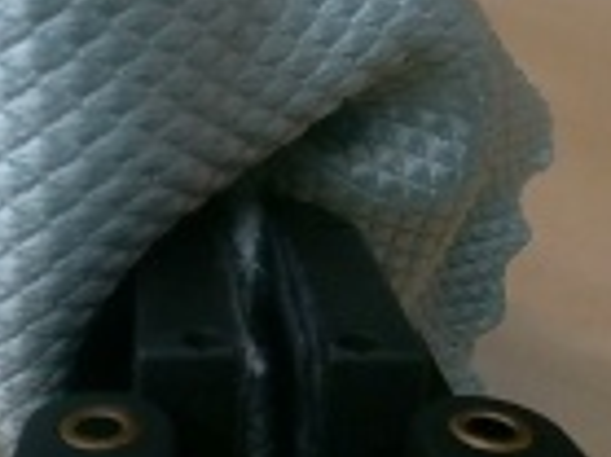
Operator: What's the distance from my viewpoint to the grey waffle-textured cloth @ [200, 41], in cm? A rough figure will do. Just the number.
Robot: 9
Operator: Where along the depth axis is pixel [367, 63], counting from the camera, in cm? A rough figure will do. Just the number.
Robot: 10
Operator: Estimate how far from the lens pixel [221, 37] is. Give it in cm. A rough figure will do. Just the number.
Robot: 9
